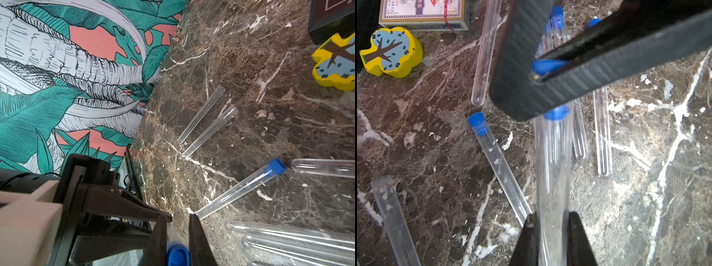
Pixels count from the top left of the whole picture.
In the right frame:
Question: Can you estimate how far the marble tabletop at (696, 183) is from the yellow tree-shaped block at (392, 52)?
Options: 9.3 inches | 13.5 inches
Answer: 13.5 inches

Question: What's the camera depth reading for the marble tabletop at (696, 183)?
Options: 8.0 inches | 16.0 inches
Answer: 8.0 inches

Question: I need the width of the yellow tree-shaped block at (392, 52).
Options: 2.2 inches | 5.7 inches | 3.6 inches
Answer: 2.2 inches

